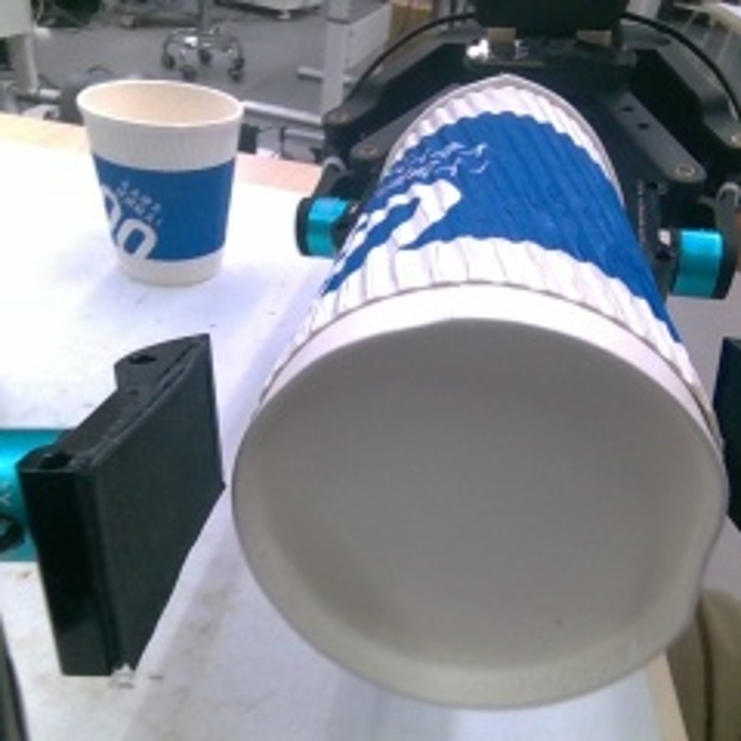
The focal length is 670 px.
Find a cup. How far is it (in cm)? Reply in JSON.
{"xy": [177, 223], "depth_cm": 34.5}
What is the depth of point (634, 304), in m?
0.077
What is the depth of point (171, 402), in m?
0.088
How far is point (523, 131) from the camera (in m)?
0.123
